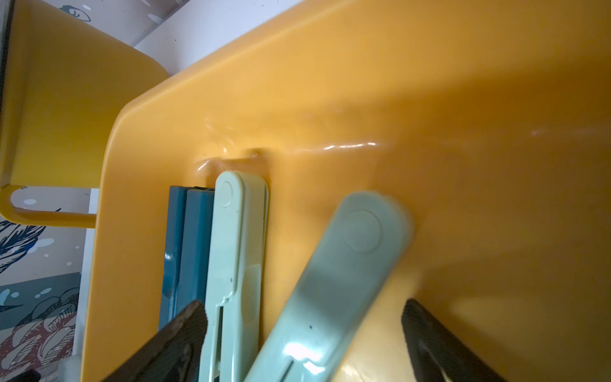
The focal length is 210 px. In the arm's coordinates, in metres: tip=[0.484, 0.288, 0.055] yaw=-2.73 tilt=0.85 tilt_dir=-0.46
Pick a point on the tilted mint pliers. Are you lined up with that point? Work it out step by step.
Tilted mint pliers: at (343, 277)
Going straight down, the gripper lands at: (313, 305)
Error right in the picture ≈ 0.016 m
Error up in the picture ≈ 0.014 m
Picture right, in the arm's axes = (cos(yaw), sin(yaw)) = (cos(-2.73), sin(-2.73)) = (-0.916, -0.400)
Picture up, in the arm's axes = (-sin(yaw), cos(yaw)) = (0.400, -0.916)
Move = error right × picture right + error up × picture up = 0.016 × (-0.916, -0.400) + 0.014 × (0.400, -0.916) = (-0.009, -0.019) m
New position = tip + move = (0.484, 0.288) + (-0.009, -0.019) = (0.475, 0.269) m
Length of the move = √((-0.009)² + (-0.019)²) = 0.021 m
Lined up (within 0.02 m)? 0.021 ≥ 0.02, so no
